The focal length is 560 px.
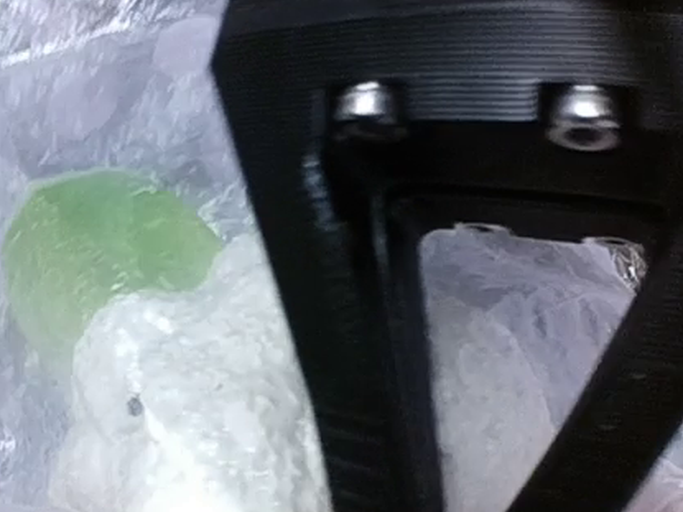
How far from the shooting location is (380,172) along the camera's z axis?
0.062 meters

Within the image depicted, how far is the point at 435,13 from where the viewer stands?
49 mm

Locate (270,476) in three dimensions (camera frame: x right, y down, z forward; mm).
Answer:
(-9, 29, 69)

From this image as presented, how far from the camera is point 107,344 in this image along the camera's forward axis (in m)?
0.089

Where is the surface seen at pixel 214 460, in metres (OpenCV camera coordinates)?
(-0.016, 0.027, 0.069)

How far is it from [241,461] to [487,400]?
42 millimetres

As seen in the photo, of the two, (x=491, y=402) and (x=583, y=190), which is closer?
(x=583, y=190)

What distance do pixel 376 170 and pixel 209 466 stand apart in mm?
43

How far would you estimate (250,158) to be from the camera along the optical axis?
0.195 ft

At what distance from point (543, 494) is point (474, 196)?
0.109ft

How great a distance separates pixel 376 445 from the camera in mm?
57

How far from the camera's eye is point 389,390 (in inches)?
2.26

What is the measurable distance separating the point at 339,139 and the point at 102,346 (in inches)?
2.31

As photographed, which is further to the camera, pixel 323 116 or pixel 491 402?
pixel 491 402

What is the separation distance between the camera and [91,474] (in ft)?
0.253

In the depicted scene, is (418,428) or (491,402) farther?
(491,402)

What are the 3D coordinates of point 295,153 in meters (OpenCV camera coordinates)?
(-0.005, -0.010, 0.057)

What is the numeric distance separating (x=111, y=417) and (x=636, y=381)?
2.83 inches

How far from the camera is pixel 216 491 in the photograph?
6.6 cm

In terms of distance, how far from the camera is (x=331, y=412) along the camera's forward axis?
2.34 inches
